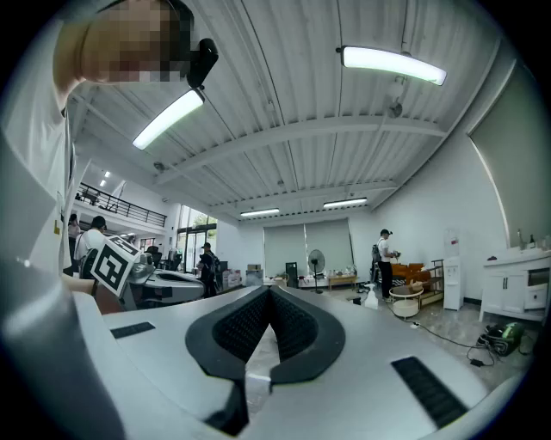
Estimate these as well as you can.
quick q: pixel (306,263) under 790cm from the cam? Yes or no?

Yes

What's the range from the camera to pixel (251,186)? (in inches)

112.4in

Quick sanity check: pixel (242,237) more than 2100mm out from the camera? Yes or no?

Yes

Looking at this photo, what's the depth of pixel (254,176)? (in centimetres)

247.9cm

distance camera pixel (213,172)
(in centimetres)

225.9cm

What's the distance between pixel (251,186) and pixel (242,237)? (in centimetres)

270.4cm

